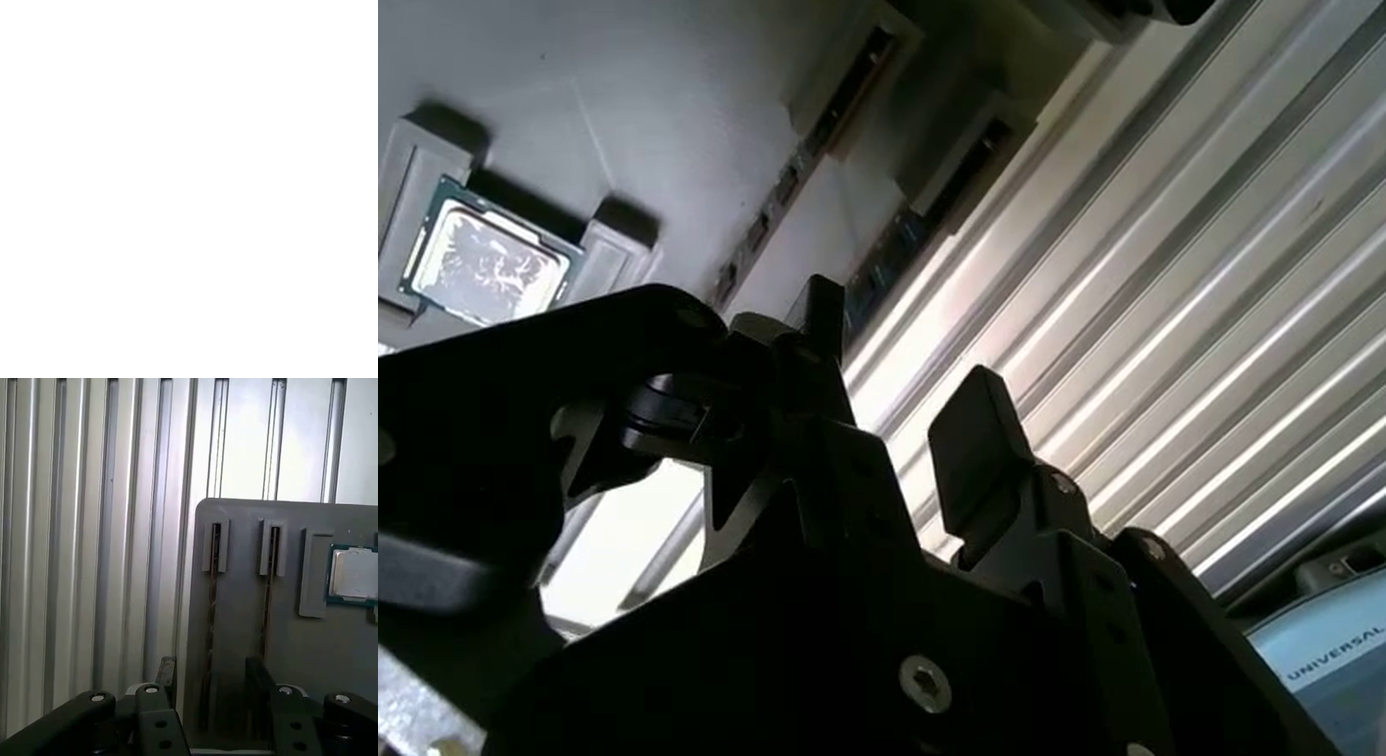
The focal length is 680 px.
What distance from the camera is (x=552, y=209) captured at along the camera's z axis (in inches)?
7.19

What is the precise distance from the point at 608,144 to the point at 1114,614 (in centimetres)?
16.3

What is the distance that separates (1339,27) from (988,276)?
0.12 metres

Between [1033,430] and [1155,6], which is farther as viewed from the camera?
[1033,430]

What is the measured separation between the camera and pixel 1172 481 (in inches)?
11.17

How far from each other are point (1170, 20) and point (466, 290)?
177 millimetres

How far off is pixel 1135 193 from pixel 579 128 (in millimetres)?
161

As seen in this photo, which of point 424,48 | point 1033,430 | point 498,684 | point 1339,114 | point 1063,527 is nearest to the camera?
point 498,684

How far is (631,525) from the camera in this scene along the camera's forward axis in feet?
0.84

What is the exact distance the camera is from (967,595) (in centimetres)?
8.2

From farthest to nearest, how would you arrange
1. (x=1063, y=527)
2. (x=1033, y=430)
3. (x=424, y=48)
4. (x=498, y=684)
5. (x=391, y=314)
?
1. (x=1033, y=430)
2. (x=391, y=314)
3. (x=424, y=48)
4. (x=1063, y=527)
5. (x=498, y=684)

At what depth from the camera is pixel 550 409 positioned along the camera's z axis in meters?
0.08

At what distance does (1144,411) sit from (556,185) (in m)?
0.21

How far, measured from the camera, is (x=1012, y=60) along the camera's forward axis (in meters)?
0.18

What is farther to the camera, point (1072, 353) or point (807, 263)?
point (1072, 353)

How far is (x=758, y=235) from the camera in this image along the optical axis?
187mm

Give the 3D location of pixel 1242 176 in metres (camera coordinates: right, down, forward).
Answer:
(0.112, -0.063, 0.213)

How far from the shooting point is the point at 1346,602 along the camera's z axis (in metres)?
0.29

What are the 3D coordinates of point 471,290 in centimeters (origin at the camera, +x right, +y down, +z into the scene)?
(-11.0, -2.4, 17.9)

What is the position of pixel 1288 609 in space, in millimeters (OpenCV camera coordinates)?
(174, 99, 293)

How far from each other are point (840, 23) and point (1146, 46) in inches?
3.37

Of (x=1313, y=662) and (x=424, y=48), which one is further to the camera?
(x=1313, y=662)

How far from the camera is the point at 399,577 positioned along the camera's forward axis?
0.195ft
